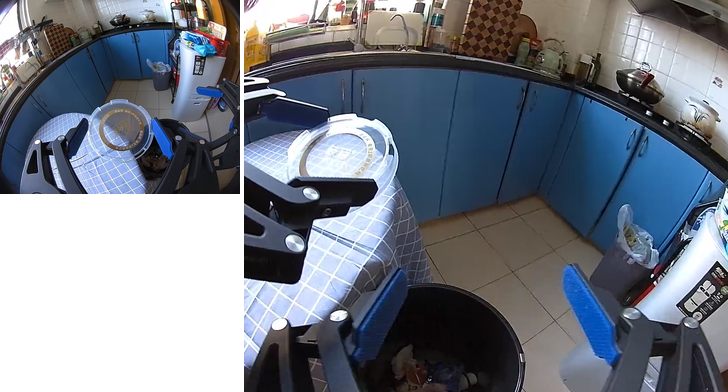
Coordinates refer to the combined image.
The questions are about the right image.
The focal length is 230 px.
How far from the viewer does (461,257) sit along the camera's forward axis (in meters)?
1.013

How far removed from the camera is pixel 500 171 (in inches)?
46.75

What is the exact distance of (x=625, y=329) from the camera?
0.061 m

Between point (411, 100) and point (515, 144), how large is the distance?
577mm

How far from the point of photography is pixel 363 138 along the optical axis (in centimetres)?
15.3

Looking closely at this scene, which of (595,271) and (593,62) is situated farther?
(593,62)

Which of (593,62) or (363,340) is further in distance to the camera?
(593,62)

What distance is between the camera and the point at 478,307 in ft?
0.961

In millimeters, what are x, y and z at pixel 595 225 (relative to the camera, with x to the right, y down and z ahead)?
(616, 159, 1196)

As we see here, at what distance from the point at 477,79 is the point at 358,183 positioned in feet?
2.699

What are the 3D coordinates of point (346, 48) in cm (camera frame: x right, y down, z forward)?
(-67.1, -72.8, 81.3)

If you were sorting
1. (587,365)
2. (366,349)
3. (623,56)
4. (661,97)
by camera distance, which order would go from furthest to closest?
(623,56) > (661,97) > (587,365) > (366,349)

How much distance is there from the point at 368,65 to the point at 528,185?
111.5cm

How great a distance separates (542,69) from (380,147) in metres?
1.437

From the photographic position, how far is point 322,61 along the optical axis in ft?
1.506

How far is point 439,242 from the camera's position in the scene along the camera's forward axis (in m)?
1.056

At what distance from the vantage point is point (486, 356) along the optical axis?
1.054 ft
